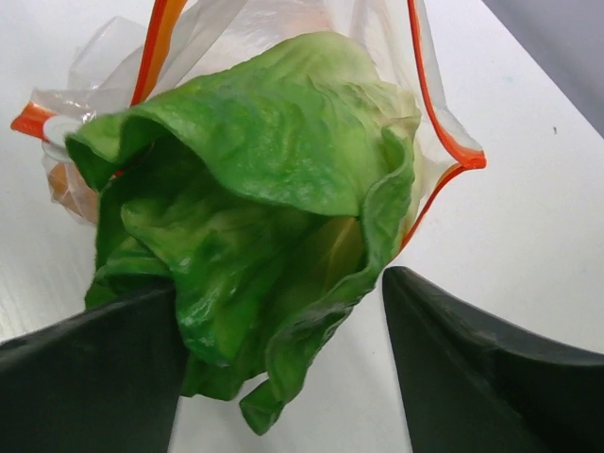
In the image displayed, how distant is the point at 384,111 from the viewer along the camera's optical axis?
0.124 metres

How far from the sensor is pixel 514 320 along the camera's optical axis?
1.148 ft

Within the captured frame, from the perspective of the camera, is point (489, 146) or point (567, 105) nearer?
point (489, 146)

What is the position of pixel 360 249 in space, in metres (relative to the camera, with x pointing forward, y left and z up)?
(0.111, -0.016, -0.006)

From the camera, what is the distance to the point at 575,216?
1.422ft

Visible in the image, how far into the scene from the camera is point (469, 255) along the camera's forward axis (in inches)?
14.46

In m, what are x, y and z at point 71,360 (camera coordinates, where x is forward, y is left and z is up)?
(0.071, 0.041, -0.024)

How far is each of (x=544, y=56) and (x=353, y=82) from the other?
0.574 meters

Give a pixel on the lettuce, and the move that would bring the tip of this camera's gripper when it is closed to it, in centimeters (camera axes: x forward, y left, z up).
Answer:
(259, 198), offset (-5.6, 0.5, 2.4)

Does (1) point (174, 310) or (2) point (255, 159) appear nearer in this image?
(2) point (255, 159)

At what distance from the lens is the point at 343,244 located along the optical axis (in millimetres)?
114

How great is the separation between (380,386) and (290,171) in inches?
9.36

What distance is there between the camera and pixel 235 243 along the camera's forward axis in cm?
10.8

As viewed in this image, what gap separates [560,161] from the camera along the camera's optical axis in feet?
1.534

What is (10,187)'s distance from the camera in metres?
0.276

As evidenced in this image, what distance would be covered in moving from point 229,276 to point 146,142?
0.135 feet

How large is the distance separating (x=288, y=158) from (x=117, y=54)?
326 mm

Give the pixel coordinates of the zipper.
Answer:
(445, 139)

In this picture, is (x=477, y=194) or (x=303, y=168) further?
(x=477, y=194)
